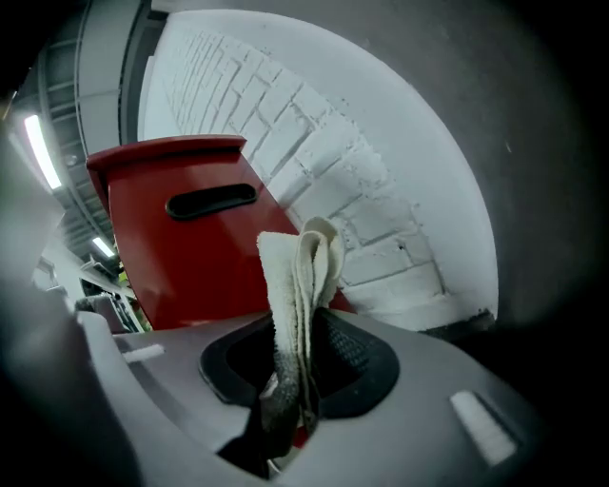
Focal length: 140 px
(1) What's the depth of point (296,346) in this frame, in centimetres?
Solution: 8 cm
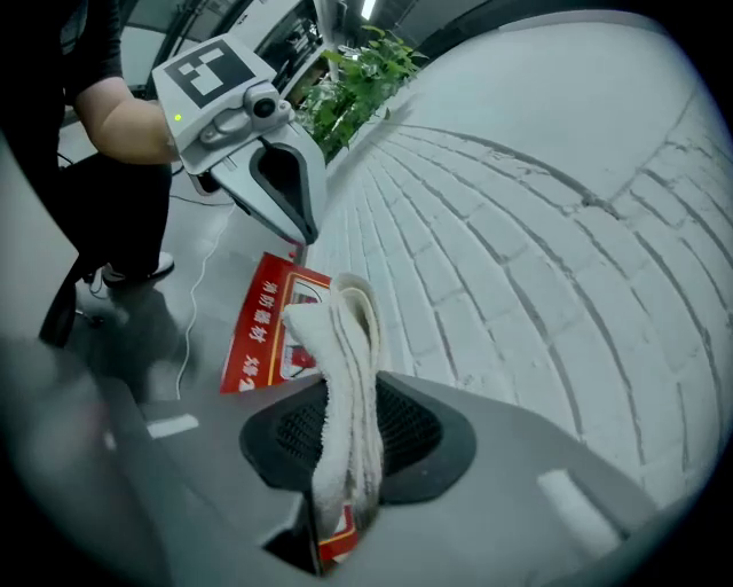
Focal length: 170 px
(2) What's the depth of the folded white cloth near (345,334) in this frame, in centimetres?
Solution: 11 cm
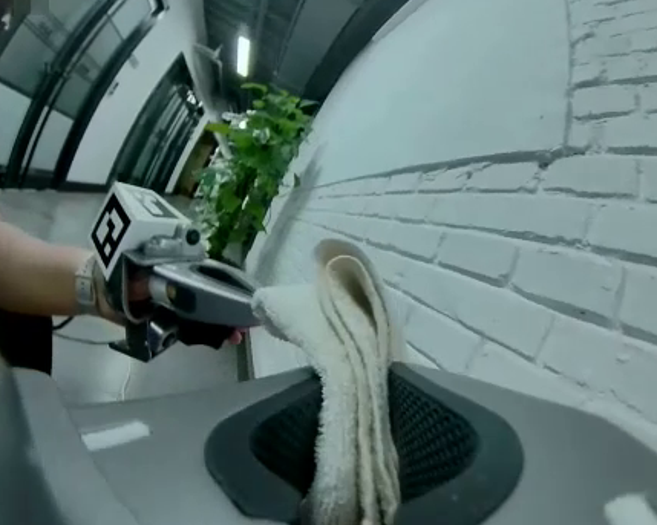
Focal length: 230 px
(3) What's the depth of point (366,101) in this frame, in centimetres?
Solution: 100 cm
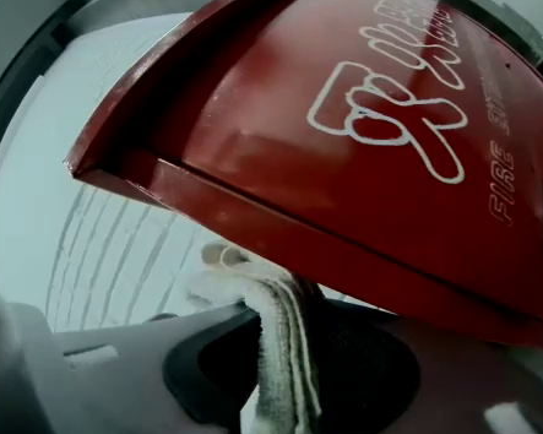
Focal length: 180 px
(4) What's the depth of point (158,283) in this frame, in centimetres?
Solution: 31 cm
